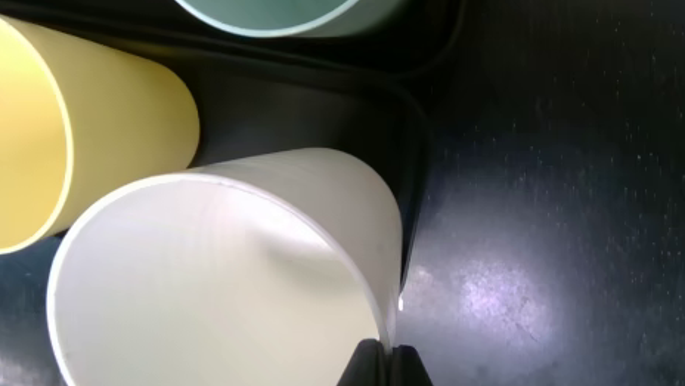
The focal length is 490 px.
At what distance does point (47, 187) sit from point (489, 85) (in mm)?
173

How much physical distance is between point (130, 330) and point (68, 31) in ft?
0.56

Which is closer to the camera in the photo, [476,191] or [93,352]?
[93,352]

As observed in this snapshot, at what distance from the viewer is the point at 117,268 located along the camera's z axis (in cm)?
12.2

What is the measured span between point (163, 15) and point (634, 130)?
0.20 metres

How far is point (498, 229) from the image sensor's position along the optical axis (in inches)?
7.91

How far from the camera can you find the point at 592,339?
19.9 centimetres

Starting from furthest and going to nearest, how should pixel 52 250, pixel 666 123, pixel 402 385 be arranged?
1. pixel 52 250
2. pixel 666 123
3. pixel 402 385

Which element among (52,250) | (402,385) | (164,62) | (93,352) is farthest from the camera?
(52,250)

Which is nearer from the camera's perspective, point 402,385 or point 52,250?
point 402,385

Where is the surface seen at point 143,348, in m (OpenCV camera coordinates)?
(-0.050, 0.039, 0.126)

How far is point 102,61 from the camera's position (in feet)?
0.55

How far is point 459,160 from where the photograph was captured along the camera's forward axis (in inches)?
7.89

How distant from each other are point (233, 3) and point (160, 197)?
6.1 cm

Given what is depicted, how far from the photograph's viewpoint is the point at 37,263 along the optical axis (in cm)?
27.3

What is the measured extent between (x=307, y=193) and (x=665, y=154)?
0.15 m

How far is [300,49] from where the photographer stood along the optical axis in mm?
203

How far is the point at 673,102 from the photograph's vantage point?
175 millimetres

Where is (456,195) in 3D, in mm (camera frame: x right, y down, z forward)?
(49, 1, 203)

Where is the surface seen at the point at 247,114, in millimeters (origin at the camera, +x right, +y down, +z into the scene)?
(-41, -35, 220)

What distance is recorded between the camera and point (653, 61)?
17.5 cm

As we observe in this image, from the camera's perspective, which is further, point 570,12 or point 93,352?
point 570,12

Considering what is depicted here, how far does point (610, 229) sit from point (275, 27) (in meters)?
0.15
